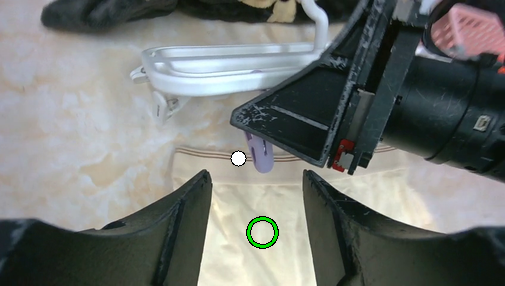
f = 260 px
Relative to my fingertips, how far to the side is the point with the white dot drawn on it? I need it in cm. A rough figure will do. Left: 2 cm.
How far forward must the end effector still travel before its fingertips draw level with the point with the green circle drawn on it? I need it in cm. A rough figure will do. Roughly 2 cm.
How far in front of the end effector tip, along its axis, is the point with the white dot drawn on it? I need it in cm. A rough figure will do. Roughly 9 cm.
